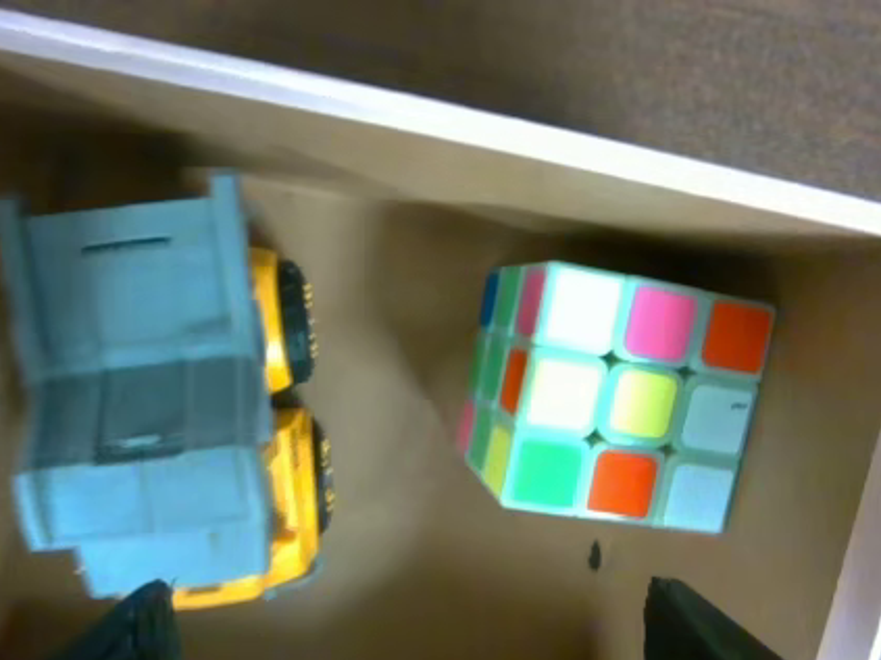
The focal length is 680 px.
The colour cube at (617, 363) doesn't move. Which way, right or left, does the container at (455, 642) need to travel in the image to reach it? right
With respect to the colour cube at (617, 363), does the container at (455, 642) appear down or up in the frame? down
